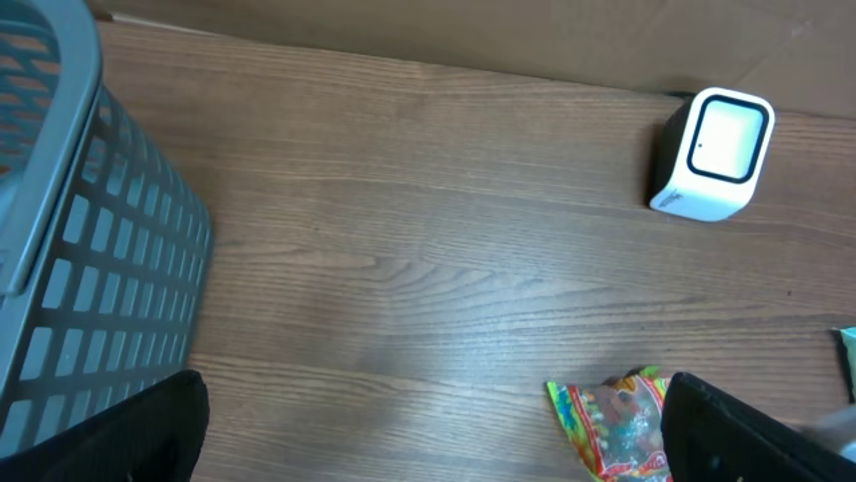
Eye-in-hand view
Tell me which way, left or right, the TCP should go for the grey basket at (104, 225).
left
How far in front of the end effector tip, along its axis, is the grey basket (cm)? Digits only.
18.0
